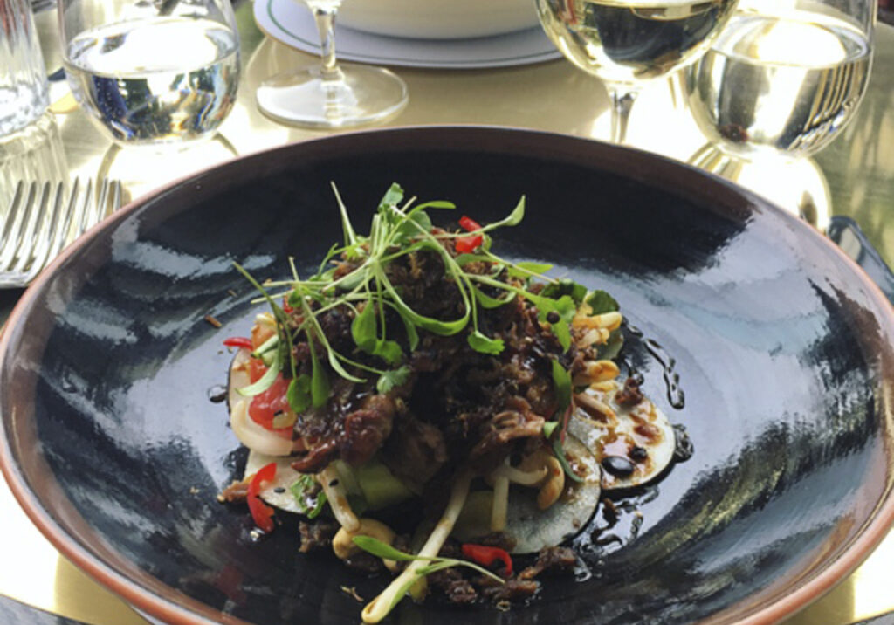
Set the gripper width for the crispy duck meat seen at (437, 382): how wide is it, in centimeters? 8.5 cm
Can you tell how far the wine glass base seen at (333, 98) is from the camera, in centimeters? 73.6 cm
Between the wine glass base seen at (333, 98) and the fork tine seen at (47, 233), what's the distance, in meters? 0.202 m
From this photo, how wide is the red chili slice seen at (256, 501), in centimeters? 0.8 cm
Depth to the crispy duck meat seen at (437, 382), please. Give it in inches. 17.6 in
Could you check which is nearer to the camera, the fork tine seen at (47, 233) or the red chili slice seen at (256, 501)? the red chili slice
